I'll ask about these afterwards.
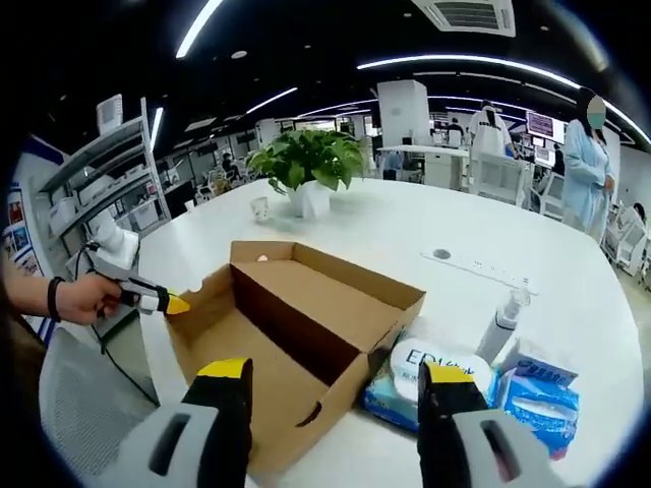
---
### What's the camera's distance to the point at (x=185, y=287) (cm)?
46.1 cm

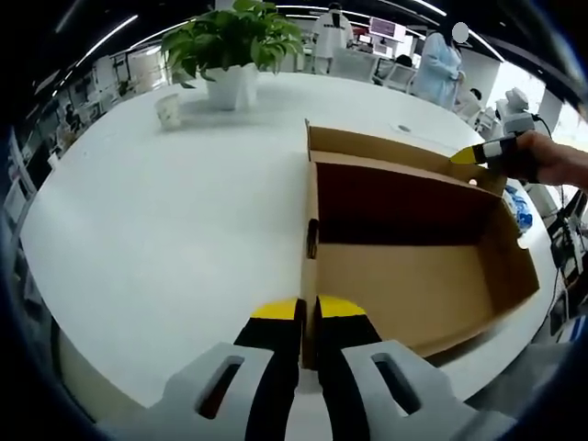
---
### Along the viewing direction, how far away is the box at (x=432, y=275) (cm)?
18.5 cm

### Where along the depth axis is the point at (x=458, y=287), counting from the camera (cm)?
17.3 cm

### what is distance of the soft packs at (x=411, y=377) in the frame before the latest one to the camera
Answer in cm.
17.3 cm

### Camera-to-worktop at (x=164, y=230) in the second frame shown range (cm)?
20.8 cm

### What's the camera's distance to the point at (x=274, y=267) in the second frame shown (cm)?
19.4 cm

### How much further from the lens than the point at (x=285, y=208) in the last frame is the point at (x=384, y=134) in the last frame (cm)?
16.3 cm

